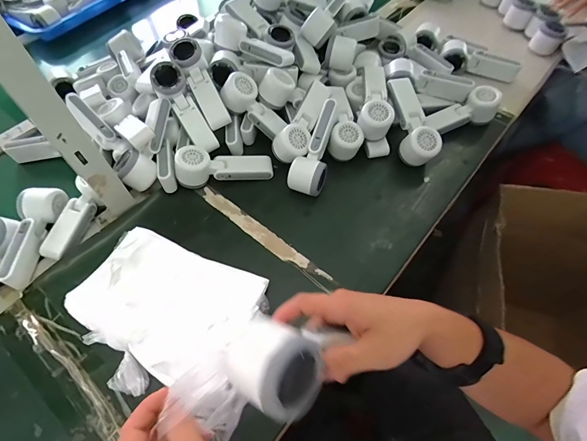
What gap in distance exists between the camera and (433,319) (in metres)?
0.312

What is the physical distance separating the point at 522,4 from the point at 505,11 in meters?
0.039

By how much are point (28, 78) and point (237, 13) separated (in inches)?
17.65

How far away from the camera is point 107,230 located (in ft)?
1.773

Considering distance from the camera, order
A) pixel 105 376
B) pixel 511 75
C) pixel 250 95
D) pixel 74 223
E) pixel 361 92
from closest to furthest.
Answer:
1. pixel 105 376
2. pixel 74 223
3. pixel 250 95
4. pixel 361 92
5. pixel 511 75

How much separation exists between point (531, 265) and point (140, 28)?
2354 mm

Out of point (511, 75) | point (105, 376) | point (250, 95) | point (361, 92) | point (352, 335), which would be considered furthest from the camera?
point (511, 75)

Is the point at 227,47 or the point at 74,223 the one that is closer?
the point at 74,223

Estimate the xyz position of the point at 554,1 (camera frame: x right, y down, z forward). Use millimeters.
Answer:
(621, -521, 814)

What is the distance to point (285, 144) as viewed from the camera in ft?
1.857

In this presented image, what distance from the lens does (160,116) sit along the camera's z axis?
581 mm

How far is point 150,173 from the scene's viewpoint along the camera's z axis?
1.882 feet

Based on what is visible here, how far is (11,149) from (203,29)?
1.449ft

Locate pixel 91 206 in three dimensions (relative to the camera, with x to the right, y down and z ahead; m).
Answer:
(-0.333, -0.023, 0.544)

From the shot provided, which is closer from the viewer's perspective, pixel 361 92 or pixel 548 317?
pixel 361 92

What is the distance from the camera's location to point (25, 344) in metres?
0.453

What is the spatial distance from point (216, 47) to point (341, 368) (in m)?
0.631

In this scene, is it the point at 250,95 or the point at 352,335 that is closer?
the point at 352,335

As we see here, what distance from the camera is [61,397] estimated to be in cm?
42.0

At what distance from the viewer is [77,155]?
0.442 meters

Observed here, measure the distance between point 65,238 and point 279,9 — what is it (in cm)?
62.8

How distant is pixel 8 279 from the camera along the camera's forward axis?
0.474m

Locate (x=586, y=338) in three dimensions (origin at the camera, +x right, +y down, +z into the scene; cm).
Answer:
(96.4, 38.8, 111.5)
